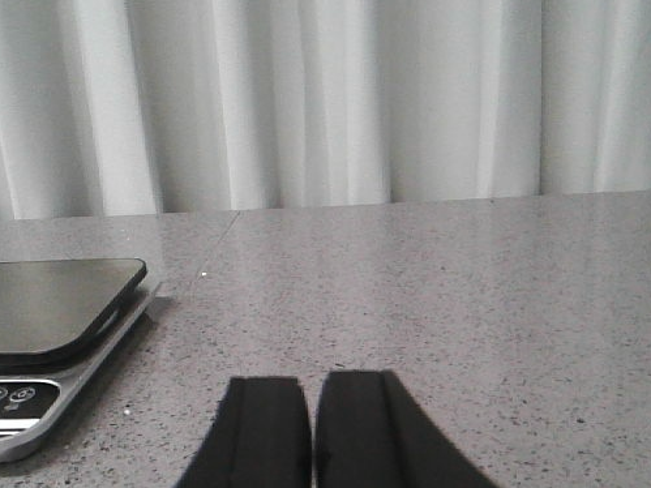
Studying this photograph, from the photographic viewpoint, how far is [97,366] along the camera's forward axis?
0.355 metres

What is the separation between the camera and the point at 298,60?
0.711 meters

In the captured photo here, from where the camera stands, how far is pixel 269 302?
48.1cm

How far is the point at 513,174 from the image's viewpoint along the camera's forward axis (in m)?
0.729

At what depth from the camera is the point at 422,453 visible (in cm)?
8.1

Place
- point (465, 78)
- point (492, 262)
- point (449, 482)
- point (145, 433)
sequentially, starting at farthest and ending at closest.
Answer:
point (465, 78), point (492, 262), point (145, 433), point (449, 482)

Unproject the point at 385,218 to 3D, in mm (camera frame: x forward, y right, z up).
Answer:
(680, 63, 27)

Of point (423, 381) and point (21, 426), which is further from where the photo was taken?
point (423, 381)

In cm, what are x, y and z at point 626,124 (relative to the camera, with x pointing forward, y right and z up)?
(70.3, 31.9, 12.7)

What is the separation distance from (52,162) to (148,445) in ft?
1.769

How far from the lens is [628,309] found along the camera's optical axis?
439mm

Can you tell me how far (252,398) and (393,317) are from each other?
353 millimetres

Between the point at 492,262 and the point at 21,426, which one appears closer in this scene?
the point at 21,426

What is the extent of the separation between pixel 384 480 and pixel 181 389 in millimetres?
302

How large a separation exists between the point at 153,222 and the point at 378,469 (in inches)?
26.13

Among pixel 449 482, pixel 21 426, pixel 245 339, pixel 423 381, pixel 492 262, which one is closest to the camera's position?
pixel 449 482

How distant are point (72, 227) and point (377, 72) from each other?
0.380 meters

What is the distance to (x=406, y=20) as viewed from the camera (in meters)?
0.693

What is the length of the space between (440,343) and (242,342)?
127mm

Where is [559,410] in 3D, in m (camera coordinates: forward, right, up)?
(0.331, 0.117, -0.084)

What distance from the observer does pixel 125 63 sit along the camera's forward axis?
2.296 feet

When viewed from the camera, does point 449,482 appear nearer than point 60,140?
Yes

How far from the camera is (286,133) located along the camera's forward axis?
2.430 feet
